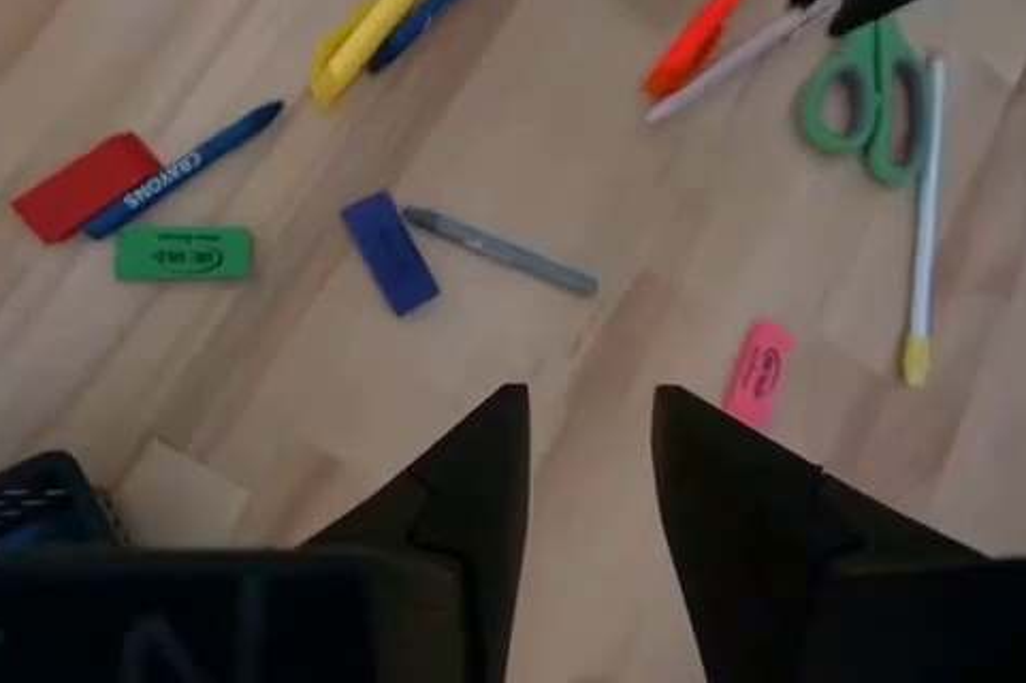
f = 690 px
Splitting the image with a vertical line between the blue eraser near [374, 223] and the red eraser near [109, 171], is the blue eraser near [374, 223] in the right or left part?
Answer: right
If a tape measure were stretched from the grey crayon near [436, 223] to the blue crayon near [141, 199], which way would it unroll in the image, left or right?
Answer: left
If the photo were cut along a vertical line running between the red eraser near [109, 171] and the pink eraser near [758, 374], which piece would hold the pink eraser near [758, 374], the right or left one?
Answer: right
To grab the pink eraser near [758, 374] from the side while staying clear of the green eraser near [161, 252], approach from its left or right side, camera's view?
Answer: right
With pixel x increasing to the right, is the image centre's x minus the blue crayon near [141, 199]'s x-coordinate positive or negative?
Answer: positive
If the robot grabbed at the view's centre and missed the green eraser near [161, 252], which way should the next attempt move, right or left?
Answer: left
